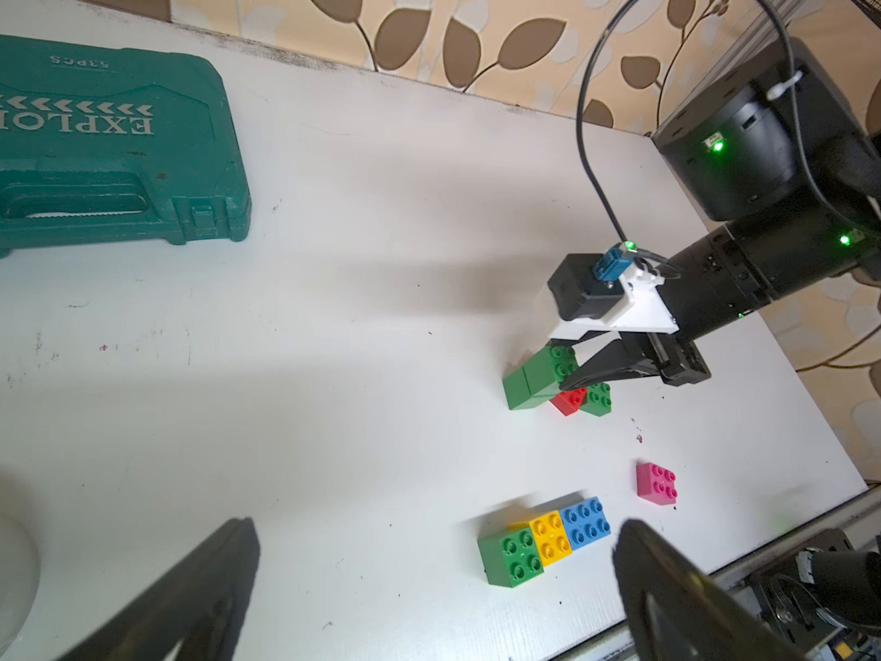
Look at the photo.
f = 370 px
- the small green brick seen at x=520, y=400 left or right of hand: right
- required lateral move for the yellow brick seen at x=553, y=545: right
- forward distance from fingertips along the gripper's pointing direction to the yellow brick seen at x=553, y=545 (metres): 0.13
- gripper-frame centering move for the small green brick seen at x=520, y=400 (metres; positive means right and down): 0.08, 0.14
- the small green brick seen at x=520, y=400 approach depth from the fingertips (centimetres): 23
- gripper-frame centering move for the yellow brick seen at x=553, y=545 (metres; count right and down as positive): 0.09, 0.19
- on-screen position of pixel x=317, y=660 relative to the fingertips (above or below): below
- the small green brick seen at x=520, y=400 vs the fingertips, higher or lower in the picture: higher
